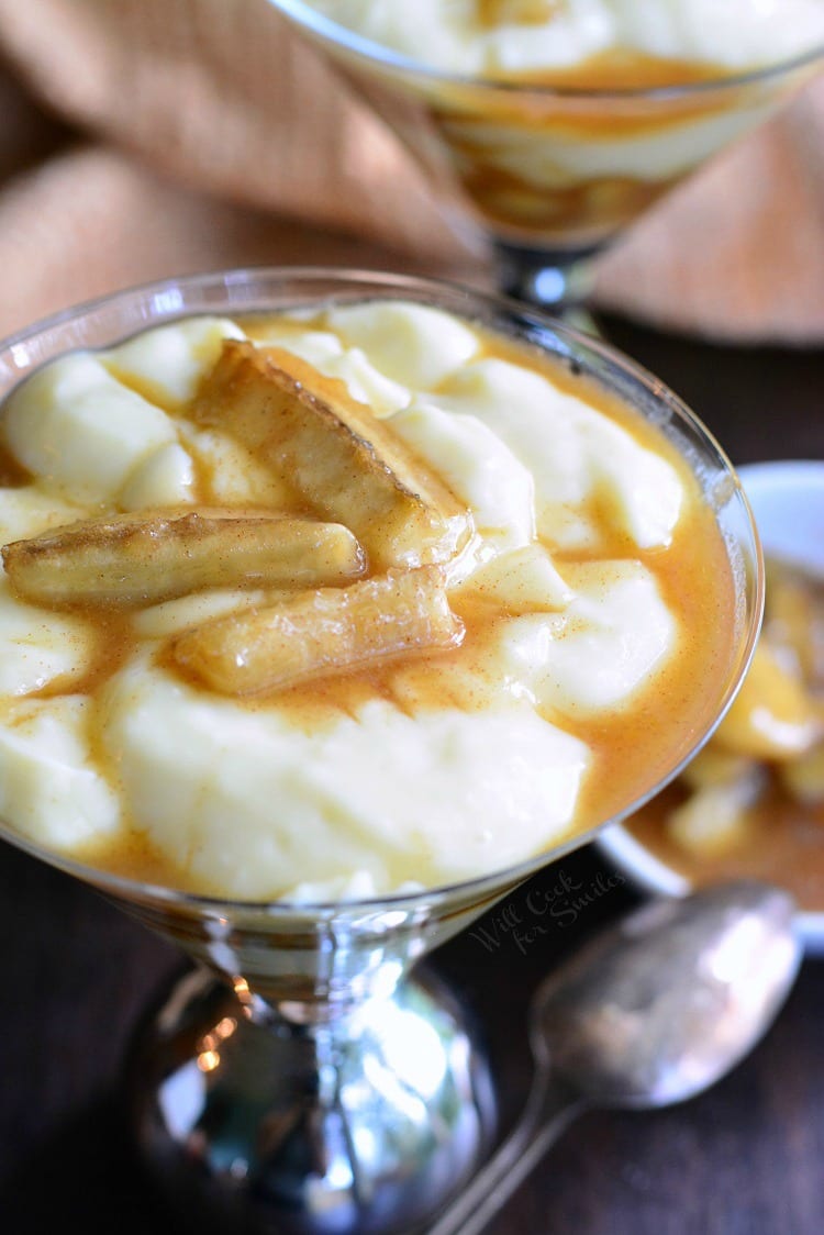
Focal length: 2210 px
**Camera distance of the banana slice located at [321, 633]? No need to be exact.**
Roughly 31 centimeters from the viewpoint.

